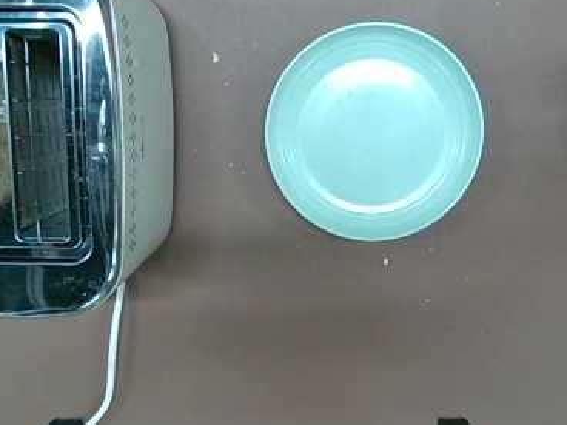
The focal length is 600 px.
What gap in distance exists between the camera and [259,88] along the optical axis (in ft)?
1.839

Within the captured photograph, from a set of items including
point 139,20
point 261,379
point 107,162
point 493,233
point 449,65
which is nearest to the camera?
point 107,162

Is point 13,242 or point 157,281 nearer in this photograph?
point 13,242

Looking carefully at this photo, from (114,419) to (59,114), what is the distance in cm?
33.4

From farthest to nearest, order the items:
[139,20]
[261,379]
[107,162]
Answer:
[261,379] → [139,20] → [107,162]

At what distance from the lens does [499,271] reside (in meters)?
0.586

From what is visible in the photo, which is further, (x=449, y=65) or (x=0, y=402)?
(x=0, y=402)

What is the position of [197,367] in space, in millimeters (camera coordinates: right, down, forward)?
(-87, 158, 616)

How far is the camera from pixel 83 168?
1.304ft

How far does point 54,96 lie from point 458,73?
0.342 meters

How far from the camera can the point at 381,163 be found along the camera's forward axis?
561mm

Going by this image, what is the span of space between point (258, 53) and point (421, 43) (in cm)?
14.9

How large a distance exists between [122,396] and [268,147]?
30.4 cm

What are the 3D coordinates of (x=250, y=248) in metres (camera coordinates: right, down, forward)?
(-0.032, 0.035, 0.590)

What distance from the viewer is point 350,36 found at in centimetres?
52.9

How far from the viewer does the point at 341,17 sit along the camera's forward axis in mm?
546

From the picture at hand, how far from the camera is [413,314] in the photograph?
59.7cm

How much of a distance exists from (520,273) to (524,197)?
76 mm

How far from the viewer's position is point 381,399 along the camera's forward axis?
61.6 cm

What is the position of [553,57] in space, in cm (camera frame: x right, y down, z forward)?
(25.2, -14.5, 54.5)

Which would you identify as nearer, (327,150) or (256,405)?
(327,150)

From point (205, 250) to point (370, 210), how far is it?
0.545 ft

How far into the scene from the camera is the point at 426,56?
0.533 metres
